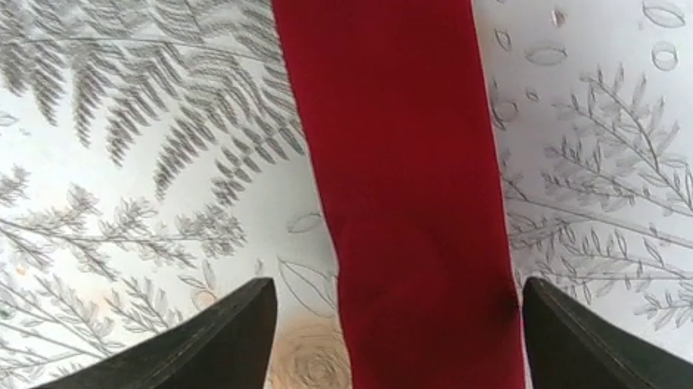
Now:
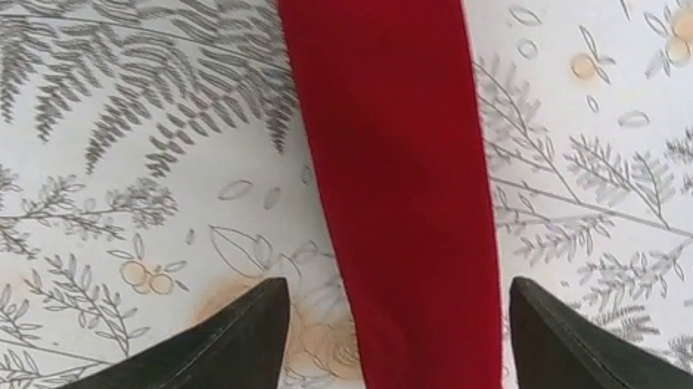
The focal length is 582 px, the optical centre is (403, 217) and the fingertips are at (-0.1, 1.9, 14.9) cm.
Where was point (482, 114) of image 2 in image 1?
[598, 141]
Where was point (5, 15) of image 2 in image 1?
[78, 38]
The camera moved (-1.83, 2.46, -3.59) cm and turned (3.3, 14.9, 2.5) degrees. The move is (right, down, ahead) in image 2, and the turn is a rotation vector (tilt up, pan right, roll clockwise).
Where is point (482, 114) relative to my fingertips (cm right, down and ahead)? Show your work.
Match in image 1: (598, 141)
Lens distortion: small
Without the rotation = (598, 141) rotated by (-3.3, -14.9, -2.5) degrees = (437, 173)
Parallax in y = 173 - 114 = 59 px
Pixels from centre = 173 - 217 = -44 px
Depth = (focal length * move down - pixels from centre * move ahead) / parallax = (582 * 2.46 - (-44) * (-3.59)) / 59 = (1431.72 - 157.96) / 59 = 1273.76 / 59 = 21.6 cm
Right of the camera = (x - centre x) * depth / focal length = (482 - 403) * 21.6 / 582 = 2.9 cm
Down from the camera = (y - centre y) * depth / focal length = (114 - 217) * 21.6 / 582 = -3.8 cm
Offset = (right, down, depth) - fingertips = (2.9, -3.8, 21.6) - (-0.1, 1.9, 14.9) = (3.0, -5.7, 6.7) cm
If I closed now, would that point be between the fingertips? no
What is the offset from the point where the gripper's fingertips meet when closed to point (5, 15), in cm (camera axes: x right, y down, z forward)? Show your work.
Match in image 1: (78, 38)
Lens distortion: small
Without the rotation = (78, 38) rotated by (-3.3, -14.9, -2.5) degrees = (-161, 61)
Parallax in x = -161 - 5 = -166 px
Pixels from centre = -161 - 403 = -564 px
Depth = (focal length * move right - pixels from centre * move ahead) / parallax = (582 * (-1.83) - (-564) * (-3.59)) / (-166) = (-1065.06 - 2024.76) / (-166) = -3089.82 / (-166) = 18.6 cm
Right of the camera ≈ -12.9 cm
Down from the camera ≈ -6.6 cm
Offset = (right, down, depth) - fingertips = (-12.9, -6.6, 18.6) - (-0.1, 1.9, 14.9) = (-12.8, -8.5, 3.7) cm
If I closed now, would that point be between the fingertips? no
